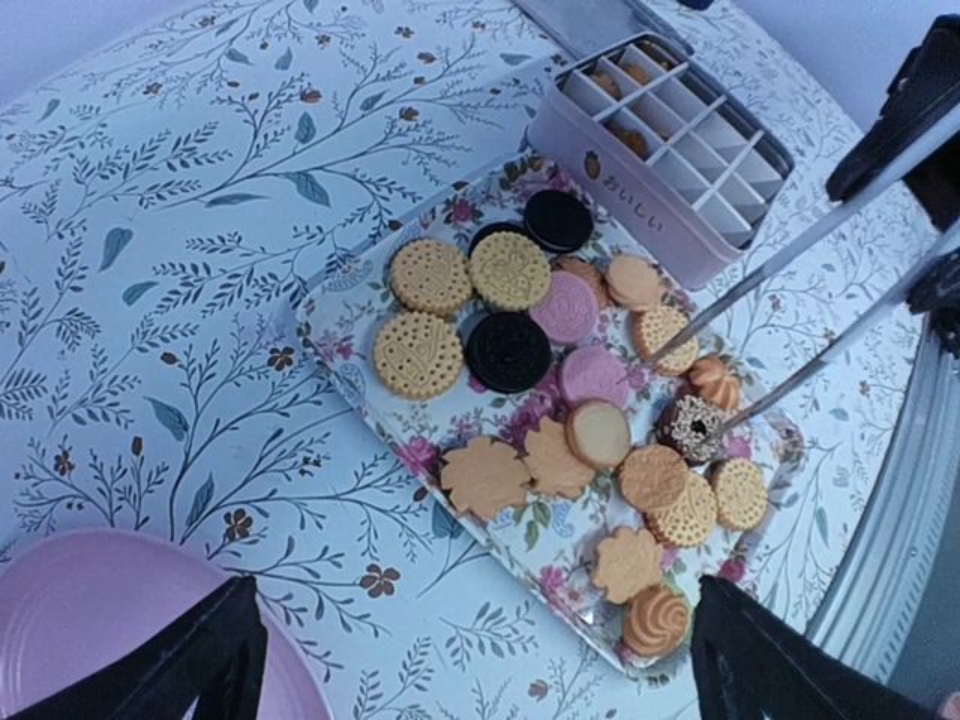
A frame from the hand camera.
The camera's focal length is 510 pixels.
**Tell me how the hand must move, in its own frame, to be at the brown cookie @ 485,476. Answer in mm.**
You'd move 4 millimeters right, 74 millimeters down and 135 millimeters forward.

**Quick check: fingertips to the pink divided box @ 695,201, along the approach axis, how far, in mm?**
Around 266 millimeters to go.

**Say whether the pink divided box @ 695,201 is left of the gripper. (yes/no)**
No.

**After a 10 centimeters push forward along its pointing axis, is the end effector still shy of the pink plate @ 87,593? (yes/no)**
No.

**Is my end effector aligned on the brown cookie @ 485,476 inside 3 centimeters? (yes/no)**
No.

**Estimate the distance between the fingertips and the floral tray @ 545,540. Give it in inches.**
It measures 6.9 inches.

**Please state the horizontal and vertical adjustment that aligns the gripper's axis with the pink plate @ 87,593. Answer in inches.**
In the gripper frame, pointing the fingers straight at the pink plate @ 87,593 calls for a shift of 7.5 inches left and 3.8 inches down.

